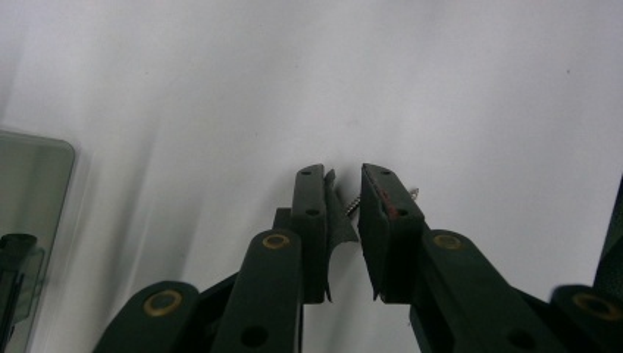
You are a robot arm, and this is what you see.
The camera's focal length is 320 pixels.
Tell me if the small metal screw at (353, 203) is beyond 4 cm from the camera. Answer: Yes
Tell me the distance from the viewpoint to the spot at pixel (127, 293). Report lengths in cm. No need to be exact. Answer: Approximately 11 cm
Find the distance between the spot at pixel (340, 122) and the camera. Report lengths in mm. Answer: Approximately 110 mm
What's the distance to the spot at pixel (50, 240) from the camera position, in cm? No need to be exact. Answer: Approximately 10 cm
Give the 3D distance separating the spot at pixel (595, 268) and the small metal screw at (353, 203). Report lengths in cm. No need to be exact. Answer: Approximately 9 cm
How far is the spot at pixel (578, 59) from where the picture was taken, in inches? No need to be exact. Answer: Approximately 4 in
